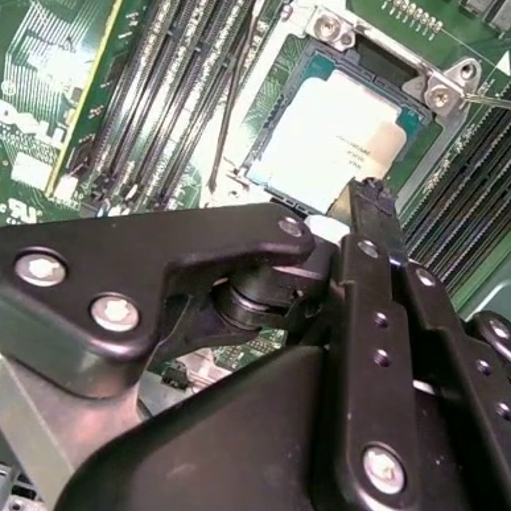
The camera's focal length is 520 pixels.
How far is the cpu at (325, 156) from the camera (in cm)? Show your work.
Actual size ≈ 5.0 cm
Edges: (297, 201), (370, 88)
Size in the image = √((370 - 297)² + (201 - 88)²) = 135 px
Distance from the camera = focal length × actual size / size in the image = 520 × 5.0 / 135 = 19.3 cm
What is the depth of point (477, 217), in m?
0.21
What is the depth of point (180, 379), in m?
0.25
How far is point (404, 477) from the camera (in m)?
0.06
